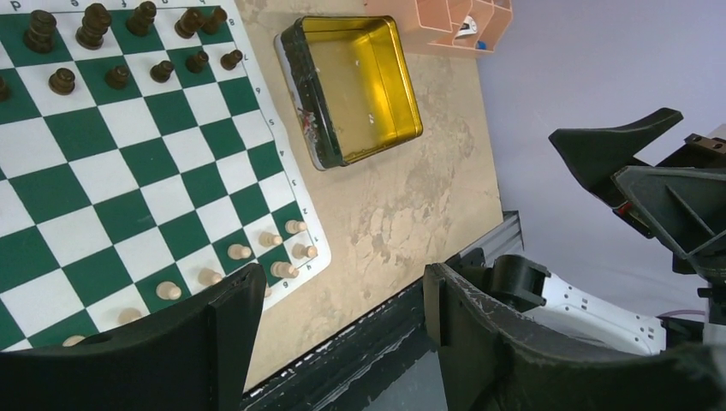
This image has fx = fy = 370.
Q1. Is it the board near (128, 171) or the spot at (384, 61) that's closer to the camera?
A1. Measured from the camera, the closer of the board near (128, 171) and the spot at (384, 61) is the board near (128, 171).

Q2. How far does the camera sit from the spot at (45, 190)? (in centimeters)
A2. The distance between the lens and the spot at (45, 190) is 28 cm.

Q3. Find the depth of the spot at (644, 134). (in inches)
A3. The depth of the spot at (644, 134) is 13 in.

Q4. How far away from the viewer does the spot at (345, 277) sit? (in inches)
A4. In this image, the depth of the spot at (345, 277) is roughly 19 in.

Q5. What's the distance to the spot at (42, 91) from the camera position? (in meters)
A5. From where the picture was taken, the spot at (42, 91) is about 0.28 m away.

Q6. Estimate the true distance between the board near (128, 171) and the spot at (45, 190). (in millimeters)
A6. The board near (128, 171) and the spot at (45, 190) sit about 58 mm from each other.

